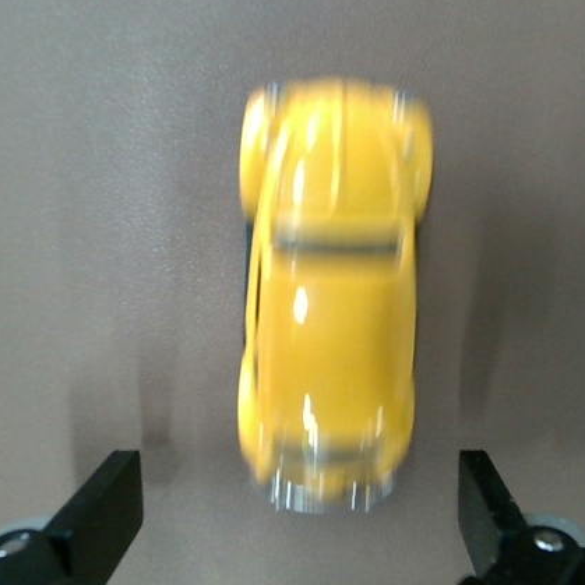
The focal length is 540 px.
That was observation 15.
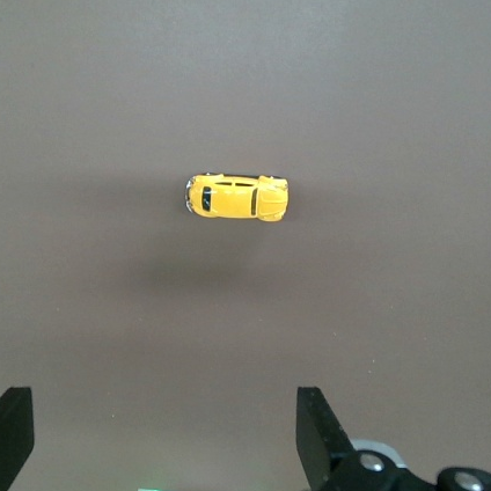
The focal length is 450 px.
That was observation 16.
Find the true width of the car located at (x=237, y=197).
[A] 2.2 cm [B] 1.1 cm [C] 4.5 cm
[C]
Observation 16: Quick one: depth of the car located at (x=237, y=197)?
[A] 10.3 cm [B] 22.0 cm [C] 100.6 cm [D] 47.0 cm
[D]
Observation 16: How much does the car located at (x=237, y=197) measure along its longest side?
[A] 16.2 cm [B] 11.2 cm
[B]
